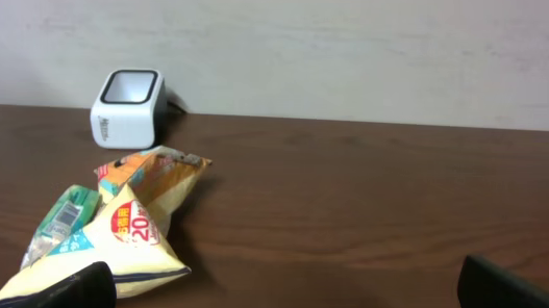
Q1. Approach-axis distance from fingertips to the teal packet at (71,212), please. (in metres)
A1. Roughly 0.180 m ahead of the tips.

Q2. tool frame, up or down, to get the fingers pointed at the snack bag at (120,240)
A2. In the tool frame, the vertical direction toward the snack bag at (120,240) is down.

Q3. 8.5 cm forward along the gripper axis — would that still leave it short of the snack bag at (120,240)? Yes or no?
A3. Yes

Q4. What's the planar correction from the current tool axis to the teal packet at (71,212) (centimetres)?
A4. Move the gripper 18.6 cm to the left and 8.8 cm down.

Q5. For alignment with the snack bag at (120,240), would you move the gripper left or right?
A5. For the snack bag at (120,240), it's left.

